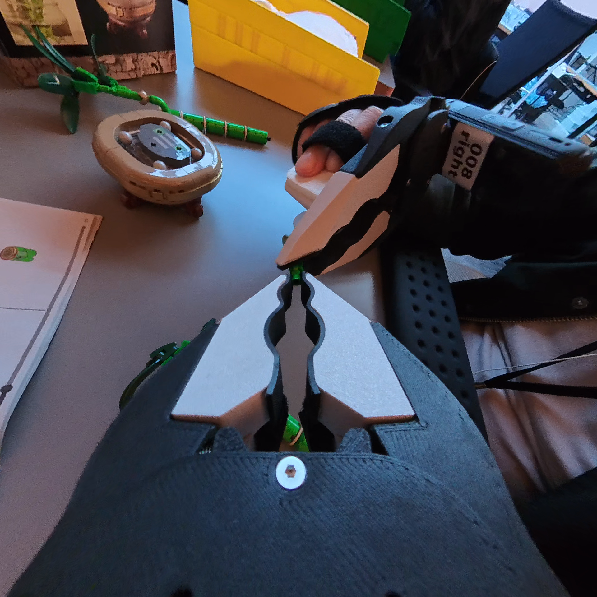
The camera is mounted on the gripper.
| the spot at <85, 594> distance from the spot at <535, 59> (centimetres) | 138.1 |
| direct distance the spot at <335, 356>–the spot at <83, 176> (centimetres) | 30.3 |
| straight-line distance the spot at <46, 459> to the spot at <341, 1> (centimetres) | 94.5 |
